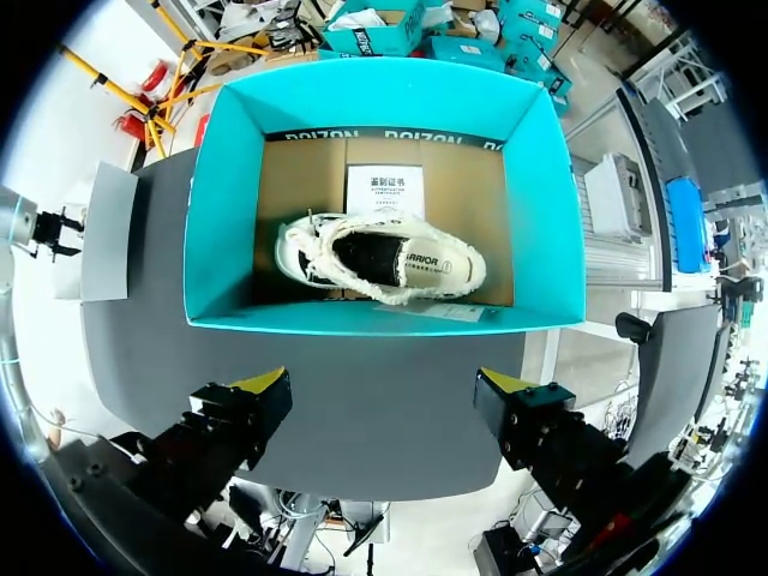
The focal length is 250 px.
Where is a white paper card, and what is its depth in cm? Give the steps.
Location: (377, 186)
Endpoints: (347, 188), (423, 192)
Size in the image = sqrt((423 - 347)**2 + (192 - 188)**2) = 76 px
Actual size ~ 10.9 cm
Distance from the camera = focal length * actual size / size in the image = 250 * 10.9 / 76 = 35.9 cm
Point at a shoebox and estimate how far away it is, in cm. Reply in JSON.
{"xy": [279, 153], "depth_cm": 33.6}
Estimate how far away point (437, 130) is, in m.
0.311
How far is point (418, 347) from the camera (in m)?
0.349
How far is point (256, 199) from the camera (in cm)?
33.1
